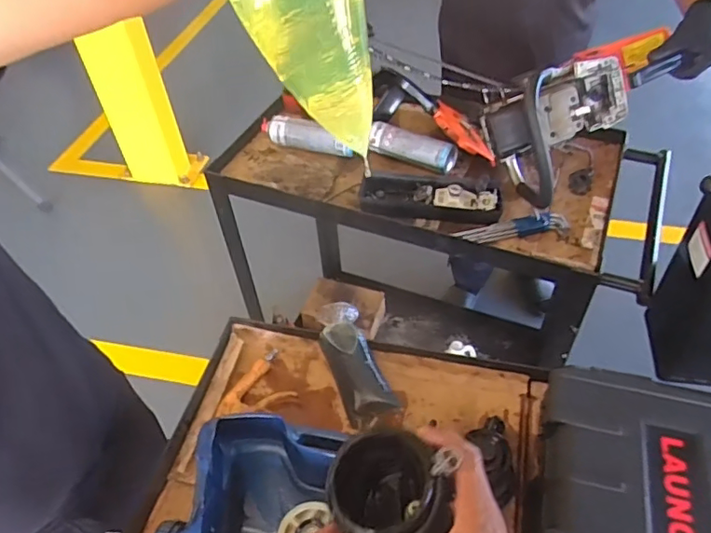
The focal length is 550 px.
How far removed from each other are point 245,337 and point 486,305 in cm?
116.6

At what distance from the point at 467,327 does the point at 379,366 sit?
1035 millimetres

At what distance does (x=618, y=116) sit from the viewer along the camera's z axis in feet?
3.281

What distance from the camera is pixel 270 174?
1.210 metres

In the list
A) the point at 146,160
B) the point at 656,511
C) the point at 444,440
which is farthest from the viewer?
the point at 146,160

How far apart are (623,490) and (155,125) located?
2.238 meters

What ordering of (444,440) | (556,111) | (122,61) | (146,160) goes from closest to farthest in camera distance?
(444,440) → (556,111) → (122,61) → (146,160)

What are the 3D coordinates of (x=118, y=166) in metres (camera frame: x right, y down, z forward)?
(-1.095, -0.463, 2.603)

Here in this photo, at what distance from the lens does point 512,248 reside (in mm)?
1028

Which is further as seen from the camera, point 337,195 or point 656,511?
point 337,195

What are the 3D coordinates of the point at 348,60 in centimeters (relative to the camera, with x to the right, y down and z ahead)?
(-0.3, -11.2, 30.4)

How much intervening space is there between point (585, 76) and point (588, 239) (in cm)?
29.4

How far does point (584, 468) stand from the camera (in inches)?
24.02

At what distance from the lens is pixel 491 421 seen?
2.435 ft

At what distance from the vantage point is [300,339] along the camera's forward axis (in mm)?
896

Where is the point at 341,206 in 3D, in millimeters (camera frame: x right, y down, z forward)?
(-27, -118, 1096)

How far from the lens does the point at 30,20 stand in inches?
18.44

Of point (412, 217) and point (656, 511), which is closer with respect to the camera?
point (656, 511)

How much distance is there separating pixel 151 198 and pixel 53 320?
83.23 inches

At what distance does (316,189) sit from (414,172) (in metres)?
0.216

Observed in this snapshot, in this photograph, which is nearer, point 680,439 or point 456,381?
point 680,439

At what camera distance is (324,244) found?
1.927 m

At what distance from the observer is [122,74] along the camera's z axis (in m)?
2.224
